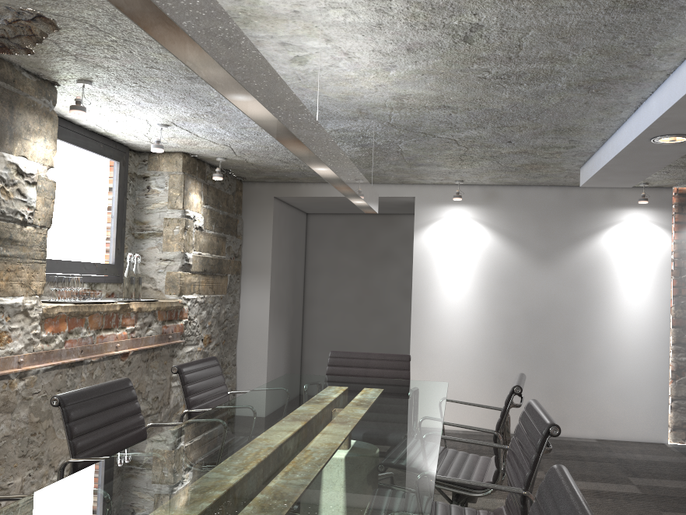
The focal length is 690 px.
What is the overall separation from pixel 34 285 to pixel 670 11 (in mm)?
2915

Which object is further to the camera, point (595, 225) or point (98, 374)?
point (595, 225)

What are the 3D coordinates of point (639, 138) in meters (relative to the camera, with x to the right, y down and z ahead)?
(1.51, -0.60, 3.46)

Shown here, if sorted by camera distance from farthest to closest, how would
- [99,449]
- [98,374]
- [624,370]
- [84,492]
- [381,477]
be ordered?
[624,370]
[98,374]
[99,449]
[381,477]
[84,492]

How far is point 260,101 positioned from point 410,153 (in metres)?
3.26

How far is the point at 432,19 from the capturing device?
2.41m

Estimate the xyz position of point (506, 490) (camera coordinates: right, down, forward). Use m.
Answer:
(0.46, 0.65, 1.91)

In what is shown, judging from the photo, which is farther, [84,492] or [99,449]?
[99,449]

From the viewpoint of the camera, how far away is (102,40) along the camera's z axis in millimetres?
2768

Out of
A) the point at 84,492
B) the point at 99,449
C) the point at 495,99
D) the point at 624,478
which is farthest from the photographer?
the point at 624,478

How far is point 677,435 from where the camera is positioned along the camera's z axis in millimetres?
5435

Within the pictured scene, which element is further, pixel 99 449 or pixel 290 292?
pixel 290 292

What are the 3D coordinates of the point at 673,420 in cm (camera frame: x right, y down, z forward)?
(270, 133, 555)

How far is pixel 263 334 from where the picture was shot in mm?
6295

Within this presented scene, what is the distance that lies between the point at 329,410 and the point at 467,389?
3.42m

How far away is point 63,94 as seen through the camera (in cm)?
361

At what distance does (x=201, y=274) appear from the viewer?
540 cm

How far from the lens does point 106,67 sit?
3121 mm

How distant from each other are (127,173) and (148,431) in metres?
1.79

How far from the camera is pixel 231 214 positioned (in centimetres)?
605

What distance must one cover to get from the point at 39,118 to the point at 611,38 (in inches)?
101

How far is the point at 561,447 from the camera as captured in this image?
540 centimetres

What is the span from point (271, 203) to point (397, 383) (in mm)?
3106
